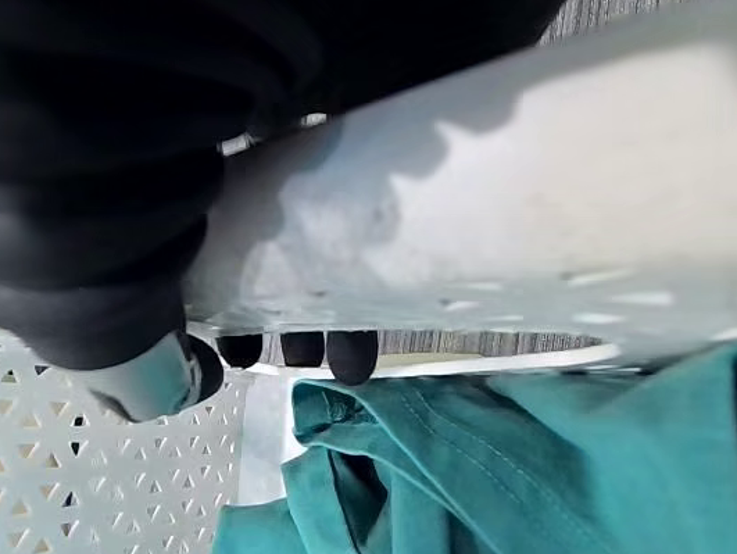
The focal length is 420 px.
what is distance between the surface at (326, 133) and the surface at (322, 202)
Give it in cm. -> 1.0
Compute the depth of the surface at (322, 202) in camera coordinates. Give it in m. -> 0.064
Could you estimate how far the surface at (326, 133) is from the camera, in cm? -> 6.2
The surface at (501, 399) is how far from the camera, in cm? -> 15.0
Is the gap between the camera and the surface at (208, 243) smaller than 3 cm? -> no
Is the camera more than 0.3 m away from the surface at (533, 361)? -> no
